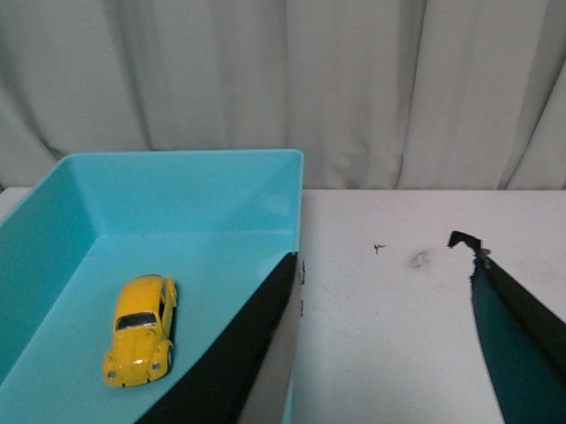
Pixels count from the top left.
**Question:** what correction lines the end effector up with the toy? horizontal and vertical
Reply in plain English.
**Answer:** I'd say 15.6 centimetres to the left and 22.4 centimetres down.

**Question:** please estimate depth for the toy
Reply in plain English.
**Answer:** Close to 33.1 centimetres.

